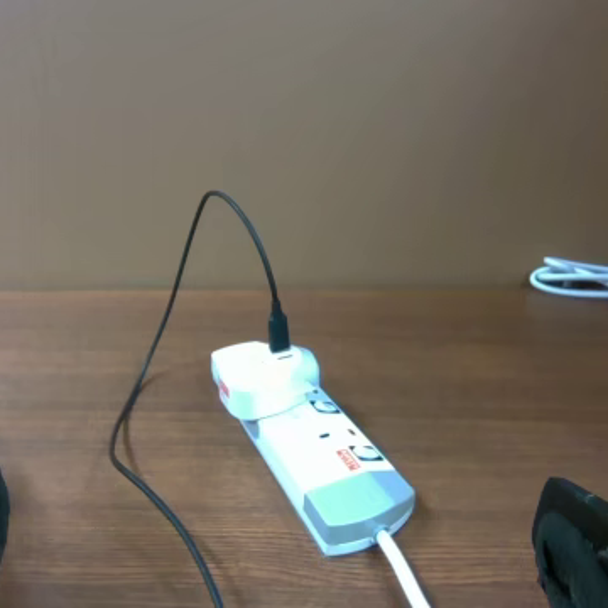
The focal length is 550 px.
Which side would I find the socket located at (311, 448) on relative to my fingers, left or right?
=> Right
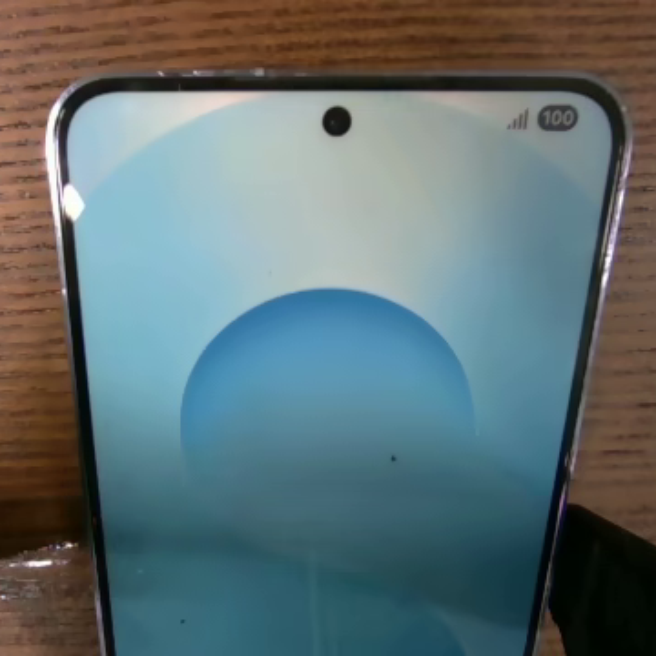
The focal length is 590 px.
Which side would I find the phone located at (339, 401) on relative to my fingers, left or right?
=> Right
